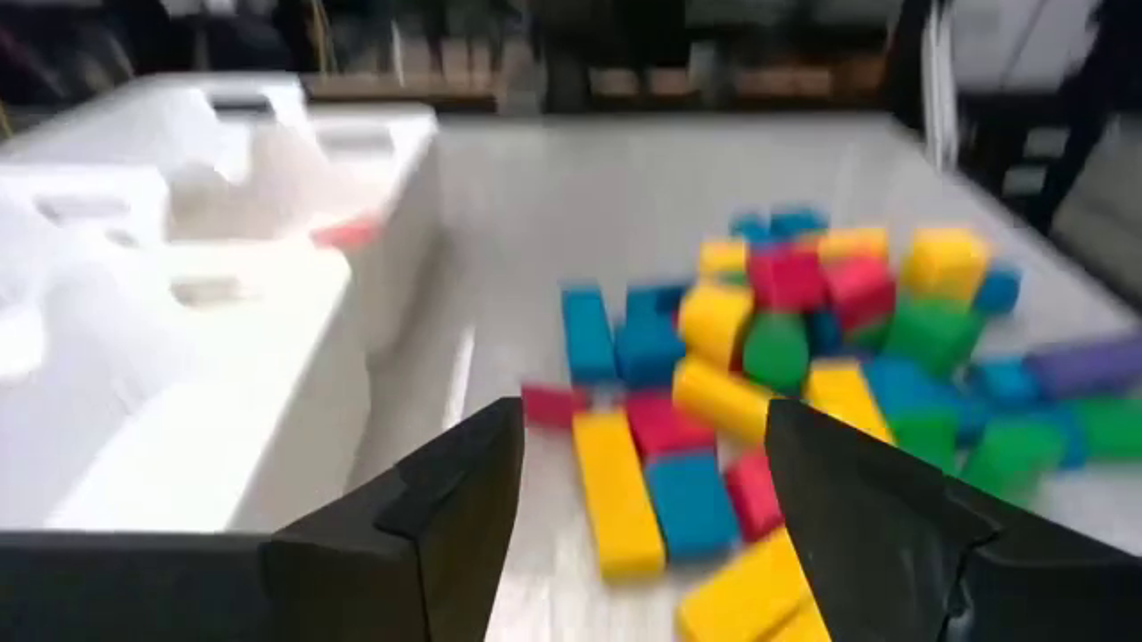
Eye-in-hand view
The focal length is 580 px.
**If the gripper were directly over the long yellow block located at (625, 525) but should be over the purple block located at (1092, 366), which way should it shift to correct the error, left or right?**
right

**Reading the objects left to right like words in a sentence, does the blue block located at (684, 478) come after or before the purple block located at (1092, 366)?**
before

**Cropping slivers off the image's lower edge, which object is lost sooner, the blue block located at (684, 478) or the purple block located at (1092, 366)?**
the blue block

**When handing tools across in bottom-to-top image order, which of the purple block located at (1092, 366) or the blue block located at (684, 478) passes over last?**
the purple block

